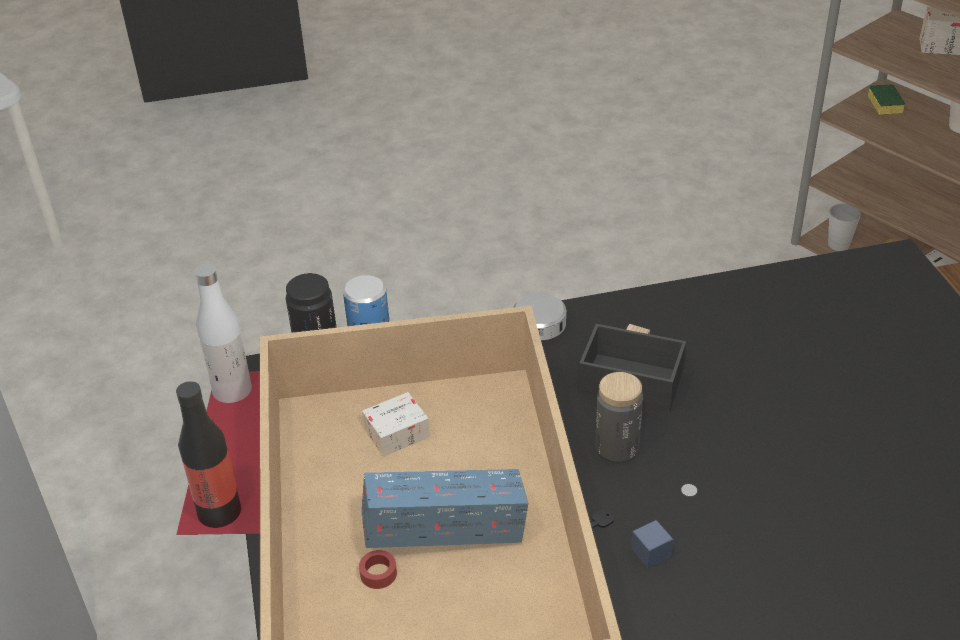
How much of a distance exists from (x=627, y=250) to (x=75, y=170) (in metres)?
1.598

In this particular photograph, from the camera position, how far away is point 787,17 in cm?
407.1

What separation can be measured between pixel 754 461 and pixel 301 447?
2.120 feet

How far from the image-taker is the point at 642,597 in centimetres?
155.1

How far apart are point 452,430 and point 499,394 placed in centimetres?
10.1

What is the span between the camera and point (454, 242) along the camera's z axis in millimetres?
3178

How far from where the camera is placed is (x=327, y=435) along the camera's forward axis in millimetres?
1783

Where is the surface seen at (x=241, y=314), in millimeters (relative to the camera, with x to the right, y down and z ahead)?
(-582, -13, 2982)

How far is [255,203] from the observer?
3342mm

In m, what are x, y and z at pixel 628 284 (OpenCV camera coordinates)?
(0.367, -0.088, 3.023)

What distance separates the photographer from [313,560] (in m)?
1.608

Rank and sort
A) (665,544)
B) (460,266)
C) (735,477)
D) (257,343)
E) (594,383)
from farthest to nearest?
(460,266) → (257,343) → (594,383) → (735,477) → (665,544)

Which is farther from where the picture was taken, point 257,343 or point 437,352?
point 257,343

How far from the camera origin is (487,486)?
1593 millimetres

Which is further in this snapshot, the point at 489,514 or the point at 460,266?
the point at 460,266

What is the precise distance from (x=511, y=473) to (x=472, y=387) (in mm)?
257

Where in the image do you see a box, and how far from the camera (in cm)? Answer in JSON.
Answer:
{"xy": [396, 424], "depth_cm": 174.0}

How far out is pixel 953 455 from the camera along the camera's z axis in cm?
171.8

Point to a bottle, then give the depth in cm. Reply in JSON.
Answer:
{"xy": [220, 340], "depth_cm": 176.6}
